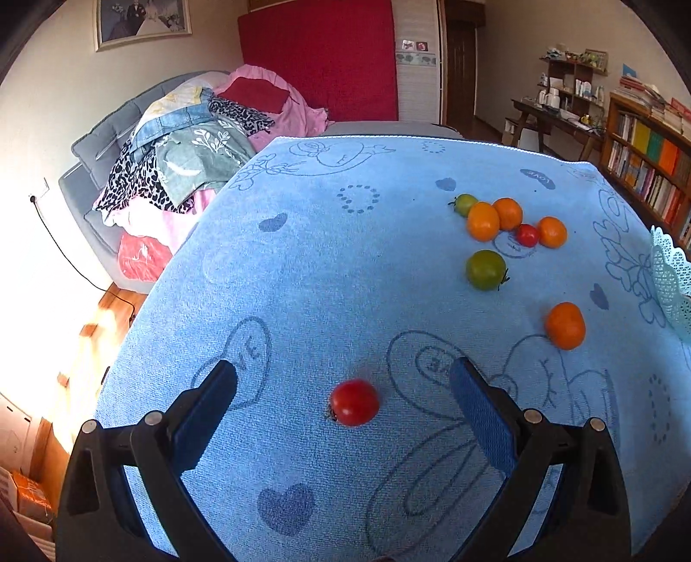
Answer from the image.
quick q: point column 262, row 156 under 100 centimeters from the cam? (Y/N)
Y
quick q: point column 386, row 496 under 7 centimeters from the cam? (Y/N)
N
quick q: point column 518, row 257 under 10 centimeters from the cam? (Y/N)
N
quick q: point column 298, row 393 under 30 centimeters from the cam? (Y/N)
Y
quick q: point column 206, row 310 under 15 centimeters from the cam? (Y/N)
N
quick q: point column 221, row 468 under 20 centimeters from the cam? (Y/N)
Y
